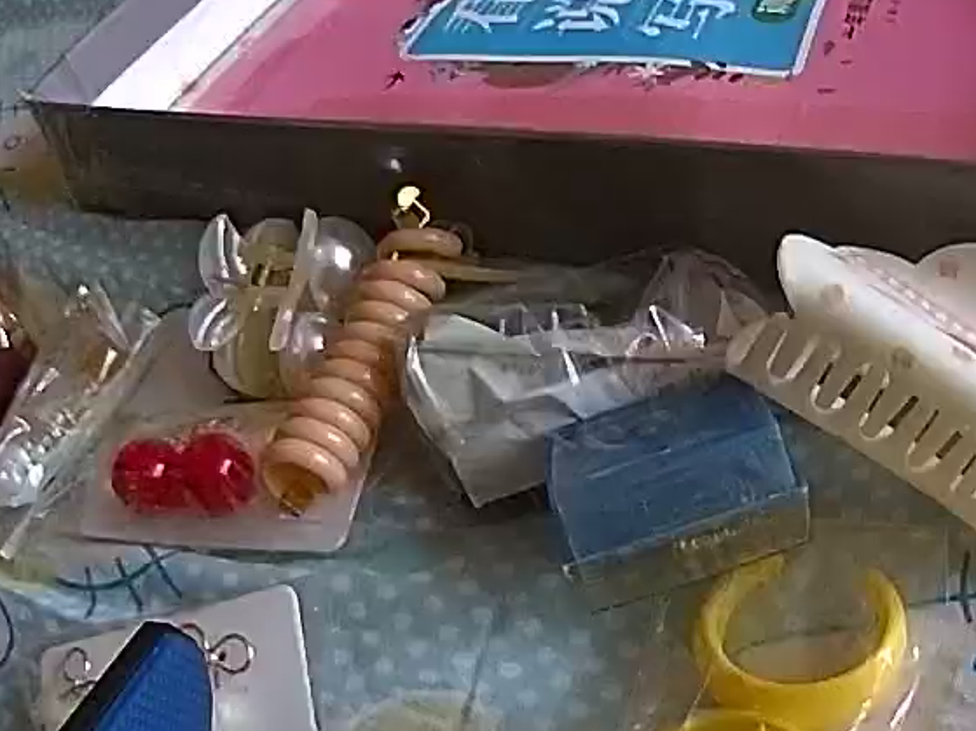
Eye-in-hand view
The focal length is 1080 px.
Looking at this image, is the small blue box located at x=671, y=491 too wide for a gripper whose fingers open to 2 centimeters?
yep
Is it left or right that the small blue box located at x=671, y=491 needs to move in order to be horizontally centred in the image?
left
